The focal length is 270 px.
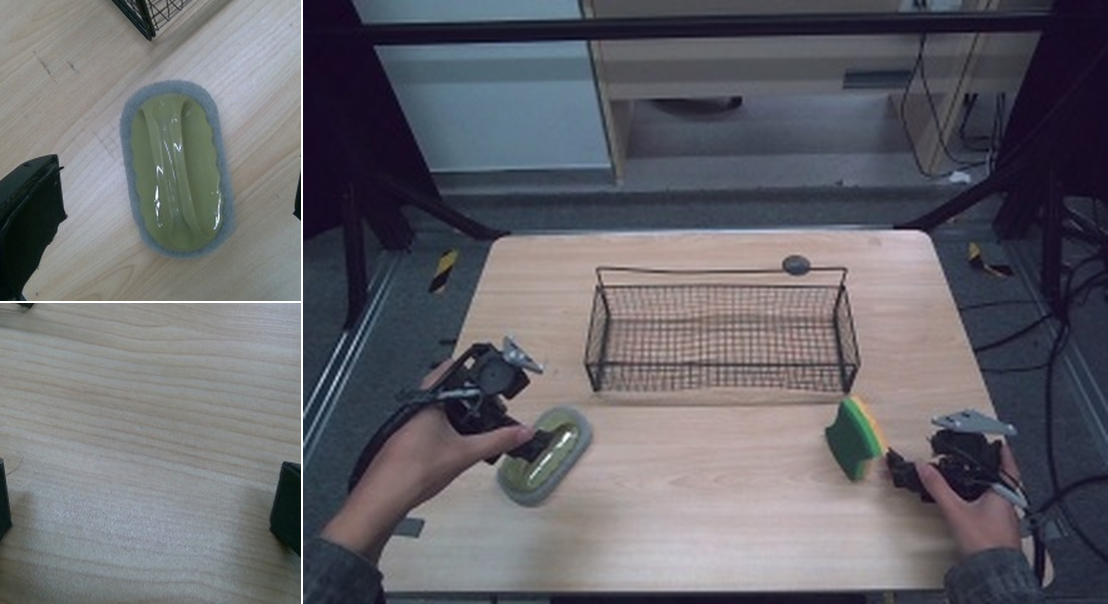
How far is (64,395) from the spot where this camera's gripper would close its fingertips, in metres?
0.046

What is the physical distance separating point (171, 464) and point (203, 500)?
1.8cm

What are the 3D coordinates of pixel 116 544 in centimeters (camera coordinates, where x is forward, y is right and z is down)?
(9.2, -1.2, 3.1)

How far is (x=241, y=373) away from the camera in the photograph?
13.2cm

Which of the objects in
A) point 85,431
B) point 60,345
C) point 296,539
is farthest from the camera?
point 60,345

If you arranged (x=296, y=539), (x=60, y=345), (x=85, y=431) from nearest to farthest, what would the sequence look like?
(x=296, y=539), (x=85, y=431), (x=60, y=345)

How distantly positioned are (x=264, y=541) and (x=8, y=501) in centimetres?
8.6

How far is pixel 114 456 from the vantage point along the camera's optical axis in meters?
0.107

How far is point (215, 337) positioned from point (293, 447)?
0.066 m

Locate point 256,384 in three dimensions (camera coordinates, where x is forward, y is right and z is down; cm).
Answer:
(13.0, 4.7, -3.1)

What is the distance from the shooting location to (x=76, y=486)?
0.327ft

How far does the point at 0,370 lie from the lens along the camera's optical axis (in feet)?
0.394

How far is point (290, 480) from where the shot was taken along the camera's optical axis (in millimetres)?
81

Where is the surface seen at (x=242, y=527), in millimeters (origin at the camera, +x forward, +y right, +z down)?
(100, 32, 26)

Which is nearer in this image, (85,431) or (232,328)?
(85,431)

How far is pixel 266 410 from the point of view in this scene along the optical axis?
0.123 meters

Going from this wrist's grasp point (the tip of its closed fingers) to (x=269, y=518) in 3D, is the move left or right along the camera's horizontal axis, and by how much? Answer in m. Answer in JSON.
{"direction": "right", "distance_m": 0.048}

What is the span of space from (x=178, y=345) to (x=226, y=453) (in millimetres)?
61

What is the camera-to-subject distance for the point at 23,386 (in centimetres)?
11.7

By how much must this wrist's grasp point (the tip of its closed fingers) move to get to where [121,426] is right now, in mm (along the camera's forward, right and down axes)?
(0, -6, -18)

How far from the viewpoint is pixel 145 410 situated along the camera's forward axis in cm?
11.7

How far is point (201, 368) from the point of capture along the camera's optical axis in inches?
5.15

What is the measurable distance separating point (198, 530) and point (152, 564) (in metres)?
0.020

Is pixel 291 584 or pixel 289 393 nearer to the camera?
pixel 291 584

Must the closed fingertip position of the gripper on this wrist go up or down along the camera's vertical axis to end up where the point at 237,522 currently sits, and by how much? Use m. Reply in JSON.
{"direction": "down", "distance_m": 0.018}

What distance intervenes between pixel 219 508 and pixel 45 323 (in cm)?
12.3
